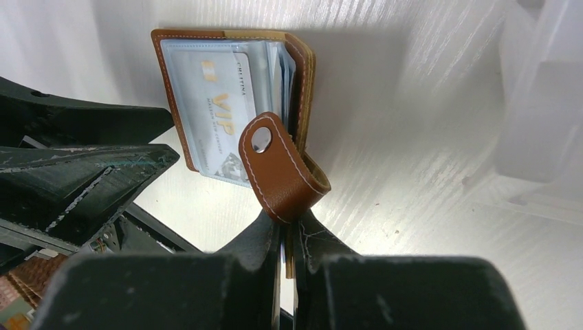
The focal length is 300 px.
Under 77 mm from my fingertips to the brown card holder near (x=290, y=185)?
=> yes
